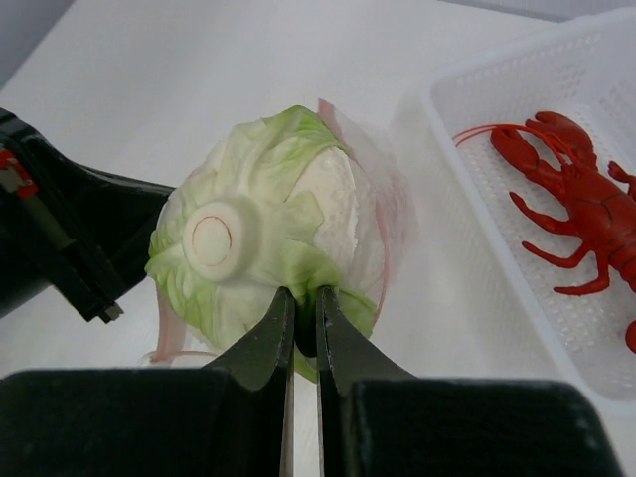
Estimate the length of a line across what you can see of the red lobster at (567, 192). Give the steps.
True size: about 19.1 cm
Edge pixels: (524, 126), (623, 279)
Apparent size = sqrt((623 - 524)^2 + (279 - 126)^2) = 182 px
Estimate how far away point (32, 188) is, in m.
0.160
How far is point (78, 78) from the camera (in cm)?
60.0
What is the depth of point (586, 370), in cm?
35.2
